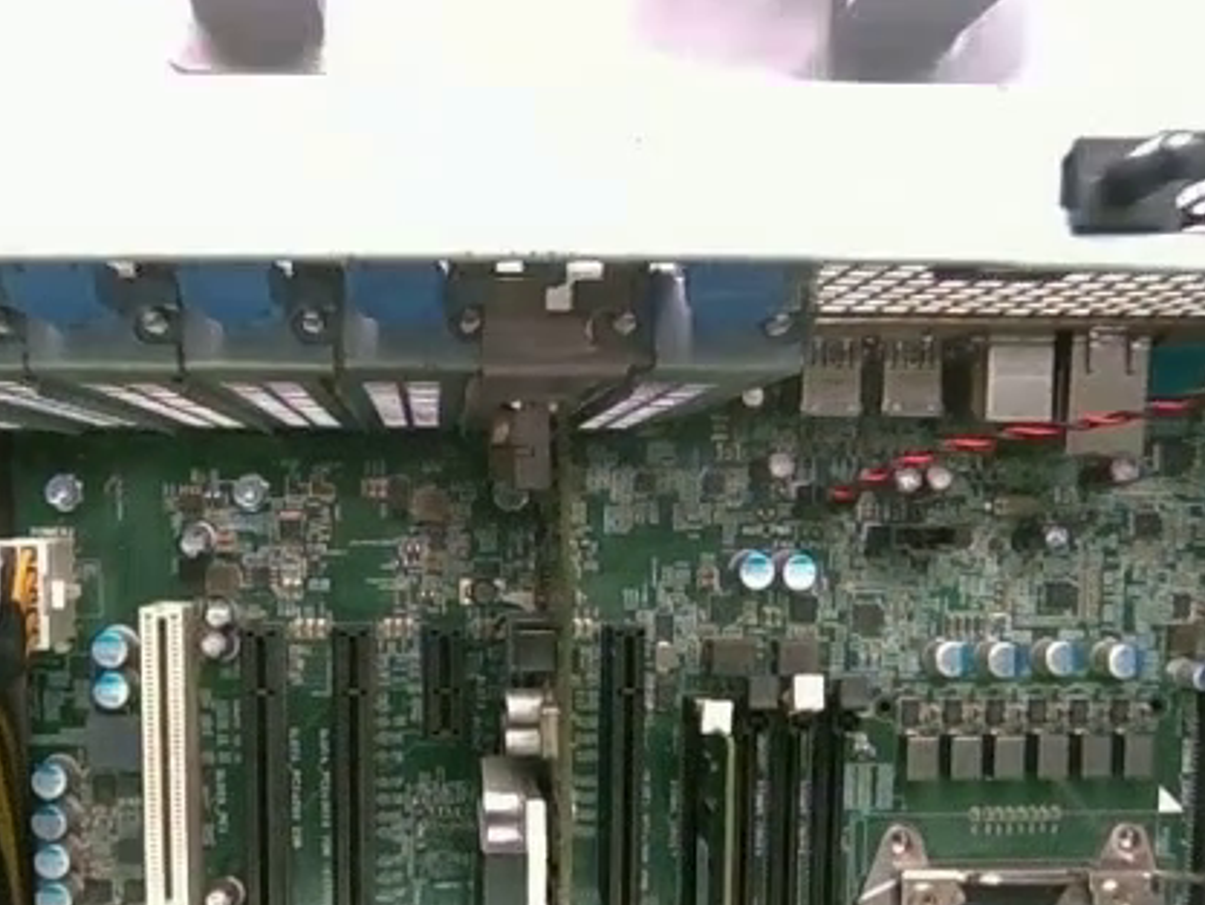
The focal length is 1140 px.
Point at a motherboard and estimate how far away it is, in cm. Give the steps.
Location: (825, 660)
Endpoints: (36, 839), (1196, 773)
Size in the image = √((1196 - 36)² + (839 - 773)²) = 1162 px
Physical size ≈ 27.2 cm
Depth = focal length × physical size / size in the image = 1140 × 27.2 / 1162 = 26.7 cm
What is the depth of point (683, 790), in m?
0.265
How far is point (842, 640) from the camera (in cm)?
26.5
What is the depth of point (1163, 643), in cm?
26.9
